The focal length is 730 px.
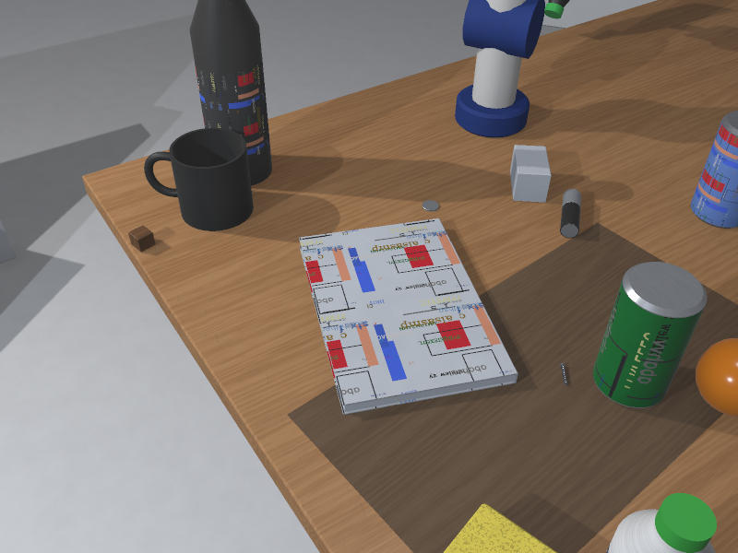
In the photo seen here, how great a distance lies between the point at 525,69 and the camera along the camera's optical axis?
1148 mm

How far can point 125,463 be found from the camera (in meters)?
1.63

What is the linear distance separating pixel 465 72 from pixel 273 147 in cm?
35.6

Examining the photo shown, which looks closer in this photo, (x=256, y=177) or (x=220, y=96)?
(x=220, y=96)

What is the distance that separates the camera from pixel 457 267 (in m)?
0.77

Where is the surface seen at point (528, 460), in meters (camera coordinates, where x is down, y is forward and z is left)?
(0.154, 0.610, -0.133)

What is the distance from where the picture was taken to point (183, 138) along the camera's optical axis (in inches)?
32.59

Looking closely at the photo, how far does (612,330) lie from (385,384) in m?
0.20

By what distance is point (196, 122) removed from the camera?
9.011ft

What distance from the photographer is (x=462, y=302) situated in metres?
0.73

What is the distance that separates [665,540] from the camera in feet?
1.35

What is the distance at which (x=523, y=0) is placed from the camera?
2.922 feet

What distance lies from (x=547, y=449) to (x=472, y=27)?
1.800 feet

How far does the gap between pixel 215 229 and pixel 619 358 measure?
45.9 centimetres

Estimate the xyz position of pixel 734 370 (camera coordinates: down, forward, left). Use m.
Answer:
(0.078, 0.610, -0.306)

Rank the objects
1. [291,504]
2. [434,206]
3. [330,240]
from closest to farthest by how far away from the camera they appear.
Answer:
[291,504] < [330,240] < [434,206]

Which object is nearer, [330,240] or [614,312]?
[614,312]

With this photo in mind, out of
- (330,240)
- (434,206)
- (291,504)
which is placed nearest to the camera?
(291,504)

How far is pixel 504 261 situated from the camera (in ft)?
2.63

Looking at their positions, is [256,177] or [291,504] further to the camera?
[256,177]

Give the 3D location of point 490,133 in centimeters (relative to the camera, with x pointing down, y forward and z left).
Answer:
(-19.4, 98.5, -16.4)

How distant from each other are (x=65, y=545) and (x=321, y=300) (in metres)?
1.08

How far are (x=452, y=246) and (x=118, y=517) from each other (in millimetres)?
1101
